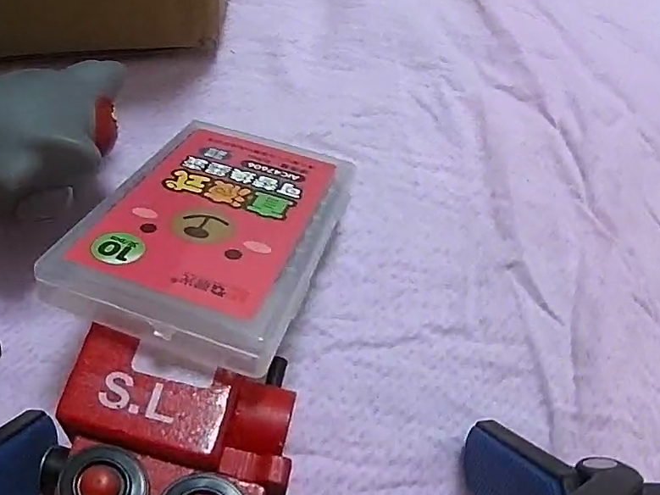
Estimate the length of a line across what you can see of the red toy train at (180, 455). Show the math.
Real size: about 4.6 cm
Edges: (68, 435), (289, 475)
Apparent size = sqrt((289 - 68)^2 + (475 - 435)^2) = 225 px
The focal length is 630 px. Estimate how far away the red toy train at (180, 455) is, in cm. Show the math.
Distance from the camera = focal length * real size / apparent size = 630 * 4.6 / 225 = 12.9 cm
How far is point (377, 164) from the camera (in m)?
0.195
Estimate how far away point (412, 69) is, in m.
0.220
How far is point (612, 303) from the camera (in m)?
0.167
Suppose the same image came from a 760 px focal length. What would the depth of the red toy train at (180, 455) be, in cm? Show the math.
Distance from the camera = focal length * real size / apparent size = 760 * 4.6 / 225 = 15.5 cm
